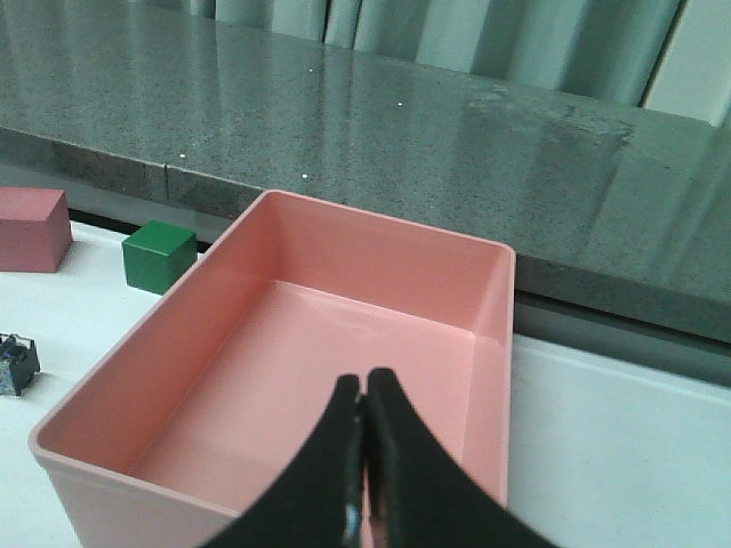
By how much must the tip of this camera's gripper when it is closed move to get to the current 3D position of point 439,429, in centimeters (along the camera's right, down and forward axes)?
(5.8, 10.2, 32.9)

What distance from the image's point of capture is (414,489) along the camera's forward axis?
0.237ft

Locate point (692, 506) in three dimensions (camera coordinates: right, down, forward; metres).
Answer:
(0.248, 0.184, 0.425)

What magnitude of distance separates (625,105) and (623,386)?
2.247ft

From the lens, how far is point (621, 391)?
52.0 cm

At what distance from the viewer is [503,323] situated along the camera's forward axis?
432 mm

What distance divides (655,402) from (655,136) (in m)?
0.54

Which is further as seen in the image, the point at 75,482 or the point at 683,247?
the point at 683,247

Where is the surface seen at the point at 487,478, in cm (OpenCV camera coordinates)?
(7.3, 12.8, 33.1)

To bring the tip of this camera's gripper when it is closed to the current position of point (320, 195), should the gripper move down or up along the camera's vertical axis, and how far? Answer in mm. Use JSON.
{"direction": "up", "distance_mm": 96}

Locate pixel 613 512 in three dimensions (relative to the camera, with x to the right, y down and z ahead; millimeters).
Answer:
(183, 182, 411)

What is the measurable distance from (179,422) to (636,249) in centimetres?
44.8

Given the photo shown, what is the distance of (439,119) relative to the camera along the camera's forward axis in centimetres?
81.5

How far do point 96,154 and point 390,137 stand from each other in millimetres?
343

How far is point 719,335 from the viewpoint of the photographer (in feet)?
1.69

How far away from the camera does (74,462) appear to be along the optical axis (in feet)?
0.90

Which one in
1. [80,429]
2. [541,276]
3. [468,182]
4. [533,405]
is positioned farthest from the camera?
[468,182]

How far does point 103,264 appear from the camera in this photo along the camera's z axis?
22.54 inches

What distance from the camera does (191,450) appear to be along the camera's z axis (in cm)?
39.7

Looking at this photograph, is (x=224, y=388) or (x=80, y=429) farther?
(x=224, y=388)

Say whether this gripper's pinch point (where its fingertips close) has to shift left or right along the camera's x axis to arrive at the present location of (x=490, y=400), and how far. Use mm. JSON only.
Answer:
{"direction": "right", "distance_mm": 87}

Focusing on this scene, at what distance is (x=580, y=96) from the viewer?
3.466ft

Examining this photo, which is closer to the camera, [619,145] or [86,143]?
[86,143]

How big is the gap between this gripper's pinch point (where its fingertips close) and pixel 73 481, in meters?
0.23

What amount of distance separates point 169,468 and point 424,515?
1.188 feet

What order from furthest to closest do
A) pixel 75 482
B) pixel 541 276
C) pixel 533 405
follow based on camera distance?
pixel 541 276
pixel 533 405
pixel 75 482

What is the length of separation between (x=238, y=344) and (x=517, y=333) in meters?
0.28
